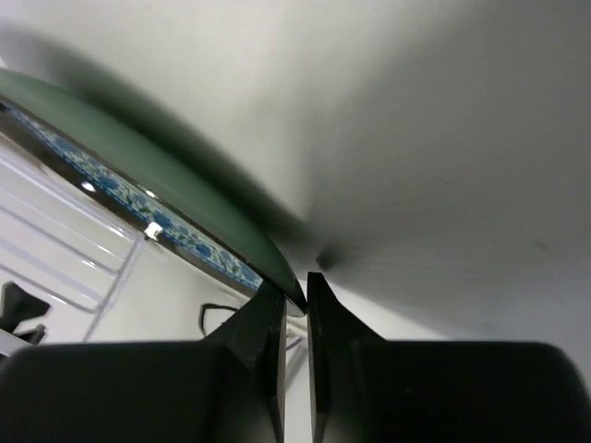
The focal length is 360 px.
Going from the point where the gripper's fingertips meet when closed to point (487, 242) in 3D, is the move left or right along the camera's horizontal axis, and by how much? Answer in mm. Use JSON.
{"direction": "right", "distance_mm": 39}

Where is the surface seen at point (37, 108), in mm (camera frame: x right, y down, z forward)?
(-60, -27, 81)

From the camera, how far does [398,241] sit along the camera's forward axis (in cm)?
9.0

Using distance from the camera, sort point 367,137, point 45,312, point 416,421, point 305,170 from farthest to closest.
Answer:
point 45,312
point 305,170
point 367,137
point 416,421

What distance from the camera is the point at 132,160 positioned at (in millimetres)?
85

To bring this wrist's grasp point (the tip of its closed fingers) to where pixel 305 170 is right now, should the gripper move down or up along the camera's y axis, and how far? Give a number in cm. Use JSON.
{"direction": "up", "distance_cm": 3.4}

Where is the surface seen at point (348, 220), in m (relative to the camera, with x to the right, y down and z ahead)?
(0.012, -0.001, 0.093)

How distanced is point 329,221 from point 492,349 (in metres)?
0.07

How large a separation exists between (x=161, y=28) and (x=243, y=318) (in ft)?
0.22

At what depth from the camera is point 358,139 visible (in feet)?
0.21

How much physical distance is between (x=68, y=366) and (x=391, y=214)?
0.07 meters

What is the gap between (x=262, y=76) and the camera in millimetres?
62

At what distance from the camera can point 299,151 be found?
77mm

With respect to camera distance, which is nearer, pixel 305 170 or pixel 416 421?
pixel 416 421

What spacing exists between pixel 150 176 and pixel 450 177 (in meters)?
0.07

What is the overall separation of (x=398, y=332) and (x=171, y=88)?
0.479ft

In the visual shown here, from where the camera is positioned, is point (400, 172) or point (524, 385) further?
point (400, 172)

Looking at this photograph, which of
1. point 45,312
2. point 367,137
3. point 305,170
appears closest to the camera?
point 367,137

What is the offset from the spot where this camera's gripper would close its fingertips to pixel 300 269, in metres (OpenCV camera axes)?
(0.002, -0.003, 0.010)

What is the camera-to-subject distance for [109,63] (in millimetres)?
89

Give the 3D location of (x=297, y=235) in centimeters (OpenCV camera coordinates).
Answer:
(-0.2, 0.3, 12.4)

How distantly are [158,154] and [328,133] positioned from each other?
47 millimetres

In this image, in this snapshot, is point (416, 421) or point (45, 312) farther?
point (45, 312)

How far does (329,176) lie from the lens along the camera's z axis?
0.08 meters

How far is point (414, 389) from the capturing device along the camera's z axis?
31 mm

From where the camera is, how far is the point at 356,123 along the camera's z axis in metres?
0.06

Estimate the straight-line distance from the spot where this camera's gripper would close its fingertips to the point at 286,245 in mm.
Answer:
16
